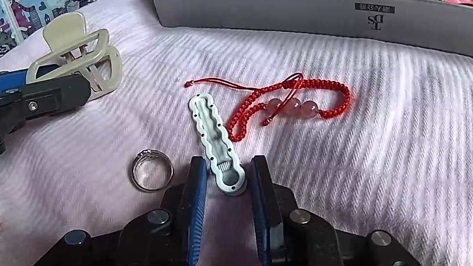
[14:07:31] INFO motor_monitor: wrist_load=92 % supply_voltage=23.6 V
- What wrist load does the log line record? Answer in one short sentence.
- The log line records a wrist load of 92 %.
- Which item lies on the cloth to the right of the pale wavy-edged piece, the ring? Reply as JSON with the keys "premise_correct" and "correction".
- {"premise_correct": false, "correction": "The ring is to the left of the pale wavy-edged piece, not to the right."}
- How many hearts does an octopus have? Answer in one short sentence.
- An octopus has three hearts.
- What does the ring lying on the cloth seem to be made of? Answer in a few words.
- Silver-coloured metal
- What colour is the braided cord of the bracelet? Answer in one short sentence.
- The braided cord is red.
- Please give distance of the grey box at 354,27 from the lilac bedspread at 420,152.
- 3 inches
